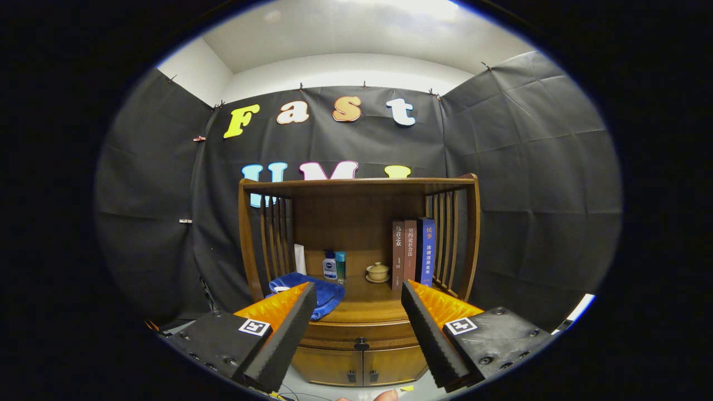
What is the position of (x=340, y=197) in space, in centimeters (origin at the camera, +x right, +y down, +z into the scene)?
(-7.8, -4.4, 70.4)

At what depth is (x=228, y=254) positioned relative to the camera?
3.200ft

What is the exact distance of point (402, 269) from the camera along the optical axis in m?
0.533

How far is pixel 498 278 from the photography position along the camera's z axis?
27.28 inches

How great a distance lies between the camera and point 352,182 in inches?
14.49

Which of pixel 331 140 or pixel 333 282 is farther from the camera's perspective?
pixel 331 140

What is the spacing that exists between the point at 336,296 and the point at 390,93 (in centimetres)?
134.7

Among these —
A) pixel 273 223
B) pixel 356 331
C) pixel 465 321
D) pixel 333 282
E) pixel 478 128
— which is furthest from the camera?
pixel 478 128

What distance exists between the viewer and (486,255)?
79.9 cm

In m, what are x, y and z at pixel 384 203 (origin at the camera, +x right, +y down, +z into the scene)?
(0.093, -0.019, 0.705)

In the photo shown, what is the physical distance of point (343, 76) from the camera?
1023 mm

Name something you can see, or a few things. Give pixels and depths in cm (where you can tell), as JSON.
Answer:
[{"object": "countertop", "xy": [367, 305], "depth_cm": 45.1}, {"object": "saucer", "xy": [378, 280], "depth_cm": 60.6}, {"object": "small dark knob", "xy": [361, 345]}, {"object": "wooden cabinet", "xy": [356, 195]}, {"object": "blue towel", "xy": [320, 294], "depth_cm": 42.8}]

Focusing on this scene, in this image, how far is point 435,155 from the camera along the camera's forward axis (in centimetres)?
102.3

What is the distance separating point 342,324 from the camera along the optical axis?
354mm

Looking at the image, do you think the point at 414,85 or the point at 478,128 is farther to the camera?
the point at 414,85

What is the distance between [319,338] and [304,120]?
124.2 cm

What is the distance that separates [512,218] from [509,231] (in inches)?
2.98

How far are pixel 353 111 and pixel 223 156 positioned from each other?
96.9cm
